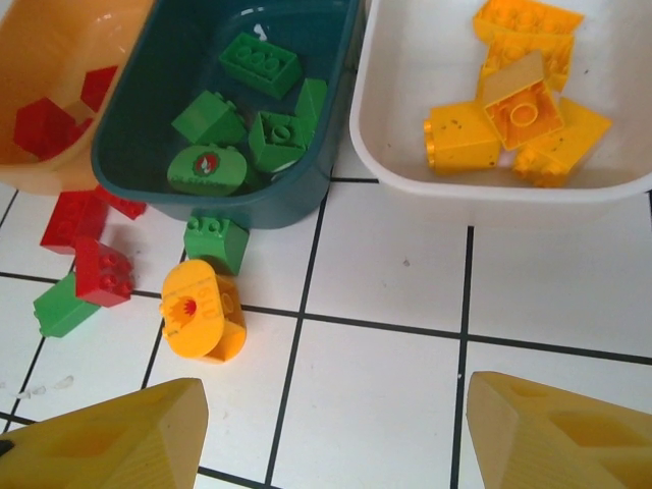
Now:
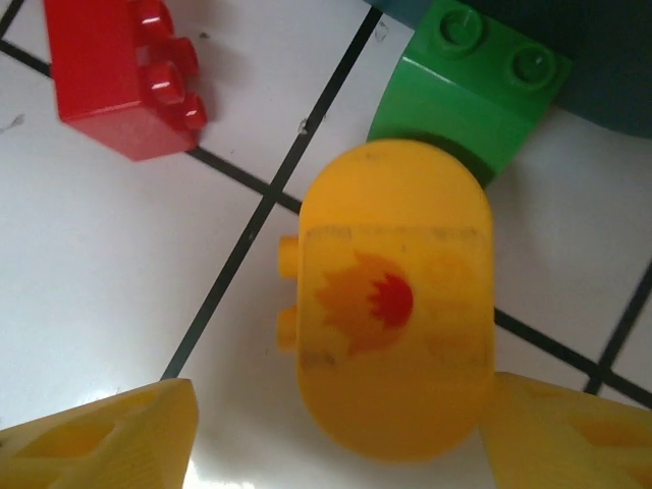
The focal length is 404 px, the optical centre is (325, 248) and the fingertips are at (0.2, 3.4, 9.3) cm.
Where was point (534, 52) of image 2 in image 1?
[213, 222]
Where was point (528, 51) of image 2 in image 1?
[211, 223]
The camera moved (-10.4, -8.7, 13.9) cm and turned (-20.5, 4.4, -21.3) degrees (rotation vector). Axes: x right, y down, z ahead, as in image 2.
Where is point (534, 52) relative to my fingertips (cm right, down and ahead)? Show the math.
In image 1: (213, 222)
Lens distortion: small
Corrected for the turn = (213, 222) rotated by (20.5, -4.4, 21.3) degrees = (213, 14)
Disparity in x = 213 - 534 = -321 px
Pixels from centre = 213 - 325 = -112 px
Depth = (focal length * move right - pixels from centre * move ahead) / disparity = (404 * (-10.4) - (-112) * 13.9) / (-321) = (-4201.6 - (-1556.8)) / (-321) = -2644.8 / (-321) = 8.2 cm
Right of the camera = (x - centre x) * depth / focal length = (534 - 325) * 8.2 / 404 = 4.2 cm
Down from the camera = (y - centre y) * depth / focal length = (52 - 248) * 8.2 / 404 = -4.0 cm
From the fingertips = (right, down, depth) - fingertips = (4.2, -4.0, 8.2) - (0.2, 3.4, 9.3) = (4.0, -7.4, -1.1) cm
Would the fingertips close on that exact spot? no
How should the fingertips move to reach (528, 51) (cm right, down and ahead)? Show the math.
In image 1: (211, 223)
Lens distortion: small
Corrected for the turn = (211, 223) rotated by (20.5, -4.4, 21.3) degrees = (211, 14)
Disparity in x = 211 - 528 = -317 px
Pixels from centre = 211 - 325 = -114 px
Depth = (focal length * move right - pixels from centre * move ahead) / disparity = (404 * (-10.4) - (-114) * 13.9) / (-317) = (-4201.6 - (-1584.6)) / (-317) = -2617 / (-317) = 8.3 cm
Right of the camera = (x - centre x) * depth / focal length = (528 - 325) * 8.3 / 404 = 4.2 cm
Down from the camera = (y - centre y) * depth / focal length = (51 - 248) * 8.3 / 404 = -4.0 cm
From the fingertips = (right, down, depth) - fingertips = (4.2, -4.0, 8.3) - (0.2, 3.4, 9.3) = (4.0, -7.4, -1.0) cm
Would the fingertips close on that exact spot? no
